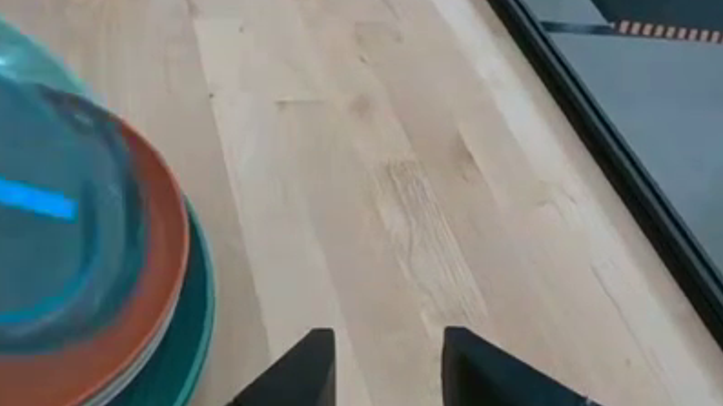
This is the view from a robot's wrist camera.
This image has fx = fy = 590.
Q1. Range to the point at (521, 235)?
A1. Judging by eye, the point at (521, 235) is 415 millimetres from the camera.

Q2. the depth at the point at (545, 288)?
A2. The camera sees the point at (545, 288) at a depth of 390 millimetres.

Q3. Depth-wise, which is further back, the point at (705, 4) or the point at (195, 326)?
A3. In terms of distance to the camera, between the point at (705, 4) and the point at (195, 326) the larger belongs to the point at (705, 4).

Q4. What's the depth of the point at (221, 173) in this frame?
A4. The range from the camera to the point at (221, 173) is 374 millimetres.

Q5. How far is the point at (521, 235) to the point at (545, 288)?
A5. A string stretched from the point at (521, 235) to the point at (545, 288) would measure 42 millimetres.

